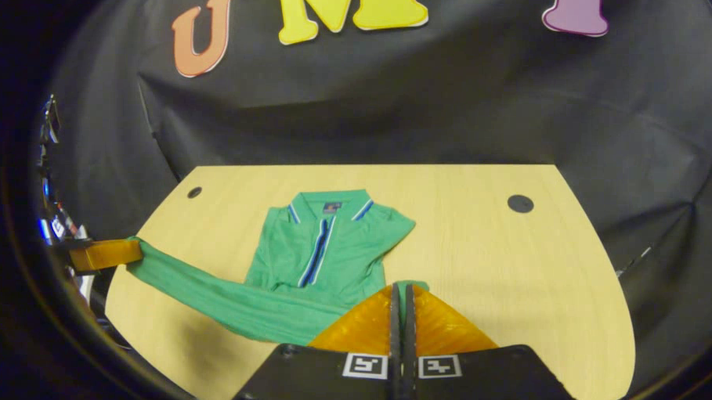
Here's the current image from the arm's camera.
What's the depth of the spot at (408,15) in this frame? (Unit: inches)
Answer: 13.1 in
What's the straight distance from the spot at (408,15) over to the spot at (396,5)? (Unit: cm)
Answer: 3.2 cm
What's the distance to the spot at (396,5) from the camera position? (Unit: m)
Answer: 0.325 m
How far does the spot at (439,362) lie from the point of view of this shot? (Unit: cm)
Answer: 6.4 cm
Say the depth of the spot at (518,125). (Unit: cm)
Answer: 43.3 cm
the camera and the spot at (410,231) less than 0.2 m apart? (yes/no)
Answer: No
